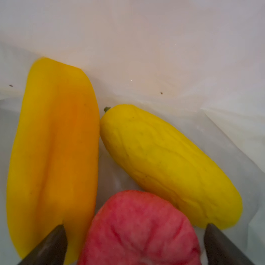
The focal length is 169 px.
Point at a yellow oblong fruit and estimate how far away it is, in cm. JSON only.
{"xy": [168, 165], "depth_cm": 11.4}
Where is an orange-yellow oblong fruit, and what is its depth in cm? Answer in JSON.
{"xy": [53, 158], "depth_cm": 9.8}
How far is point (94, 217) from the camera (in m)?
0.090
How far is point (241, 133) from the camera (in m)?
0.176
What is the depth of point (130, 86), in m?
0.183
